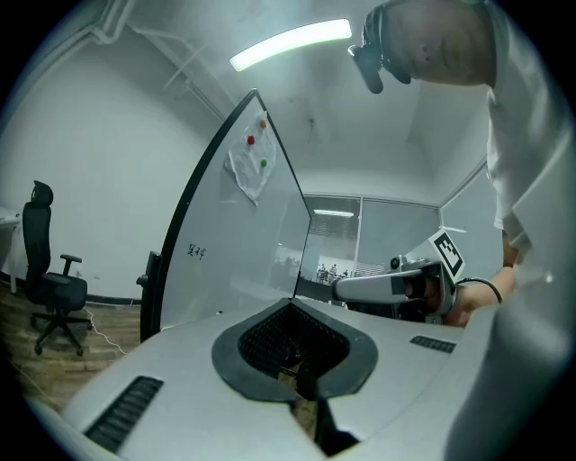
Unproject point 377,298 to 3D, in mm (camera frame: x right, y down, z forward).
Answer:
(93, 70, 117)

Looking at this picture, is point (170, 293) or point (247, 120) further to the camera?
point (247, 120)

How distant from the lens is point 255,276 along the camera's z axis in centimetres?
55.3

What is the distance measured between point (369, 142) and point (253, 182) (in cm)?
280.7

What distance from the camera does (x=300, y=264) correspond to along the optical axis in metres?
1.280

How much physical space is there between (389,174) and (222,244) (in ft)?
8.399

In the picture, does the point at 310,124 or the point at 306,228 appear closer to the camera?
the point at 306,228

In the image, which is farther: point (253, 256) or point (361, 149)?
point (361, 149)

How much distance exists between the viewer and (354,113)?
1710mm

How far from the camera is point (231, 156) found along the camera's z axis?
33.5cm

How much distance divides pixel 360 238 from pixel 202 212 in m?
1.919

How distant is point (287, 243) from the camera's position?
87.1cm

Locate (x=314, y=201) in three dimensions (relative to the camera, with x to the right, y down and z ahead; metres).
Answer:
(0.448, -0.498, 2.192)

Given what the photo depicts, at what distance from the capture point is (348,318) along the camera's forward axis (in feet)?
0.228

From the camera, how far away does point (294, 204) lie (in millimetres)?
882

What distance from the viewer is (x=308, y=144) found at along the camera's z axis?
8.484 ft

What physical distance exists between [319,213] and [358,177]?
907 millimetres

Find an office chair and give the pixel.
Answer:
(49, 280)
